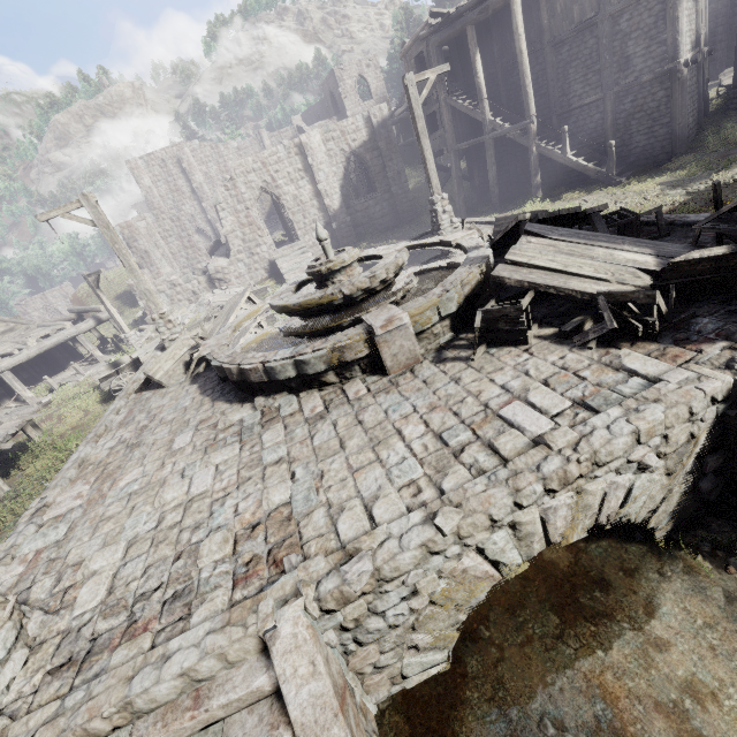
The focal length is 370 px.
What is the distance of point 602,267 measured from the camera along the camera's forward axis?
4.92 m

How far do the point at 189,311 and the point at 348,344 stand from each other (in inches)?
929

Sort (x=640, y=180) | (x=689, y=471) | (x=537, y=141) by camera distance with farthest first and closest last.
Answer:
(x=537, y=141) → (x=640, y=180) → (x=689, y=471)

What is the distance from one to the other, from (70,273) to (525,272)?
85.2 metres

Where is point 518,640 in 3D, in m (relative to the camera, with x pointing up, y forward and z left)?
(-2.56, 3.46, -1.41)

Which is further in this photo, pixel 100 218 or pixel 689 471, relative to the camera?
pixel 100 218

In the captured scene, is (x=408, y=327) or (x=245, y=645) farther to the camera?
(x=408, y=327)

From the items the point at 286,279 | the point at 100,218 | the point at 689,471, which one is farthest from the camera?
the point at 286,279

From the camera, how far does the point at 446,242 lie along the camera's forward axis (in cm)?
827

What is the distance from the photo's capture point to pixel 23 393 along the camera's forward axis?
57.3 ft

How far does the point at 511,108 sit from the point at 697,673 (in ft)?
79.9

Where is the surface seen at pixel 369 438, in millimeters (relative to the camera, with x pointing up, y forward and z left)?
(-825, 4363, -7)

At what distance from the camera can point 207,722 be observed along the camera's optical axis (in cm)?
260

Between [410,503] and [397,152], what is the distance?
27943 mm

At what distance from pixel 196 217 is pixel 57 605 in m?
45.3

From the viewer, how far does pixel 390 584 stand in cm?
289

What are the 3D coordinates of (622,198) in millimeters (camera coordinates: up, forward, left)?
(6777, 14703, -10131)

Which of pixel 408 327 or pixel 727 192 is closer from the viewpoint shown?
pixel 408 327

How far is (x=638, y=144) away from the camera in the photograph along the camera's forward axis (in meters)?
17.1

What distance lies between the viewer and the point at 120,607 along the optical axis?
3443mm

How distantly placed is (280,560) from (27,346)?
22.1m

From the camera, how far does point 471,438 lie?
378cm

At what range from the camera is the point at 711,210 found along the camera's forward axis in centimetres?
1068
